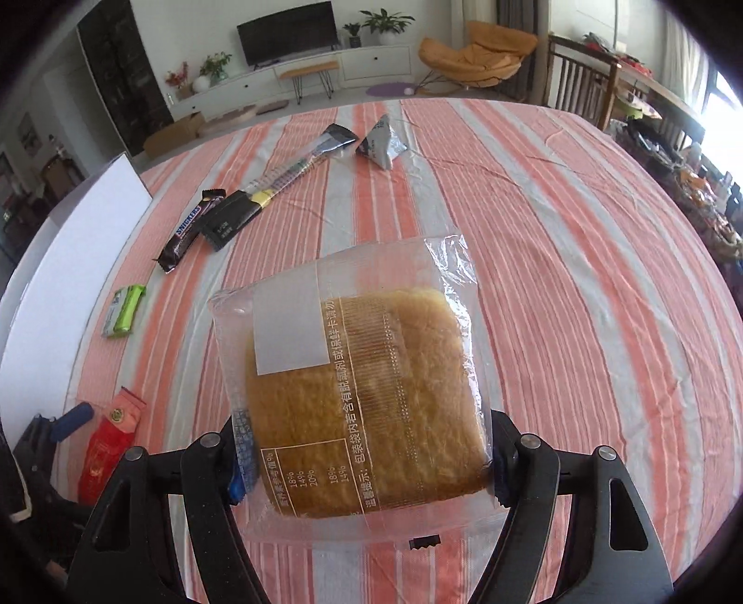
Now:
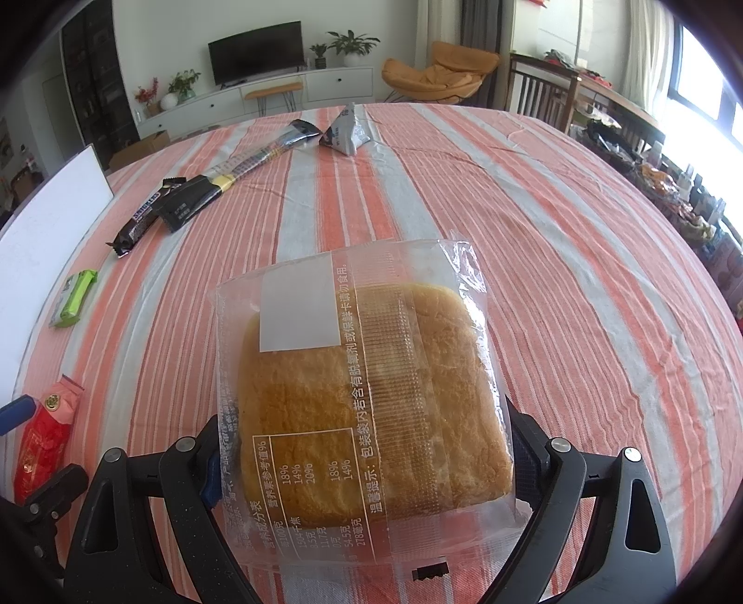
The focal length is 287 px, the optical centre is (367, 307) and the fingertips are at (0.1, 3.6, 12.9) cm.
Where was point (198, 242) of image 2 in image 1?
[242, 264]
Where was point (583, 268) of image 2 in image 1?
[601, 306]
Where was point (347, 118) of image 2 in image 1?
[383, 130]
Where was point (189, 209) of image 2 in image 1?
[231, 228]
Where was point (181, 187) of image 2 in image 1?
[222, 204]
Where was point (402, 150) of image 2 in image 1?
[439, 163]
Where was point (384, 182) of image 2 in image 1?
[419, 205]
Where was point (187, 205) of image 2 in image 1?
[229, 224]
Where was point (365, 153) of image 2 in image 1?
[401, 166]
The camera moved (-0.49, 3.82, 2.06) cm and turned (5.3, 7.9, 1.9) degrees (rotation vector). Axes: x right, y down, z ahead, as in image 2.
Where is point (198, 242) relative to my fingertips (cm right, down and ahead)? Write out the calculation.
In image 1: (242, 264)
Lens distortion: too large to triangulate
Depth by eye ≈ 19.0 cm
Right of the camera ≈ -13.1 cm
Down from the camera ≈ -5.1 cm
Offset = (right, down, depth) − fingertips = (-13.1, -5.1, 19.0) − (0.1, 3.6, 12.9) = (-13.2, -8.7, 6.1) cm
Between the fingers? no
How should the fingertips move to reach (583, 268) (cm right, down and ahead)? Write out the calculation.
In image 1: (601, 306)
Lens distortion: too large to triangulate
Depth by eye ≈ 16.4 cm
Right of the camera ≈ 15.7 cm
Down from the camera ≈ -2.9 cm
Offset = (right, down, depth) − fingertips = (15.7, -2.9, 16.4) − (0.1, 3.6, 12.9) = (15.6, -6.5, 3.5) cm
Between the fingers? no
